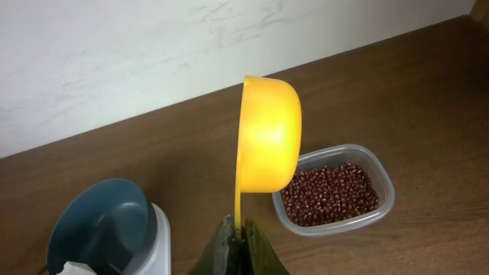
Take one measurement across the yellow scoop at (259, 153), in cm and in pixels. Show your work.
Actual span: about 2.5 cm
Endpoints: (237, 151), (298, 157)
Apparent span = sqrt((298 - 237)^2 + (157 - 151)^2) = 61 px
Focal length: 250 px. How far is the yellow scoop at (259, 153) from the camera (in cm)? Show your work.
Depth = focal length * actual span / apparent span = 250 * 2.5 / 61 = 10.2 cm
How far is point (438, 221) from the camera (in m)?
0.360
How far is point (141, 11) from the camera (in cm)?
46.3
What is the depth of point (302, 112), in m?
0.534
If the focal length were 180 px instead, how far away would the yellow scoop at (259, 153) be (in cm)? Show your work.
Depth = focal length * actual span / apparent span = 180 * 2.5 / 61 = 7.4 cm
